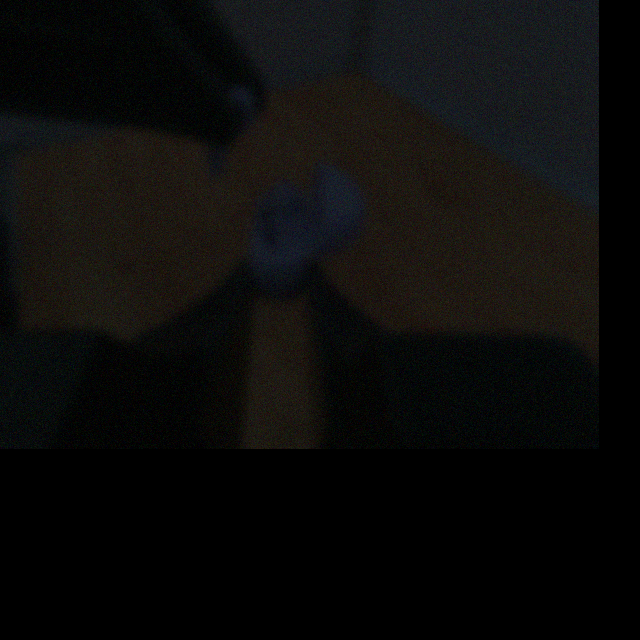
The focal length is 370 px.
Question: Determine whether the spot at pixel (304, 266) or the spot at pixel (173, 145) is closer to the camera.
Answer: the spot at pixel (304, 266)

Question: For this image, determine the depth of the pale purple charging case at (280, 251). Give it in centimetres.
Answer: 12.2 centimetres

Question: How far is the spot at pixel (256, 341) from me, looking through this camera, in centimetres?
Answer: 36.9 centimetres

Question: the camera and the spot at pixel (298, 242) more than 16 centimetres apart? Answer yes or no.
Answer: no

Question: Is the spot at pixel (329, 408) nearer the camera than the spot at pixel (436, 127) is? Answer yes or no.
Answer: yes

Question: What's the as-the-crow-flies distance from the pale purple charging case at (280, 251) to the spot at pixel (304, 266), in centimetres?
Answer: 0.9 centimetres

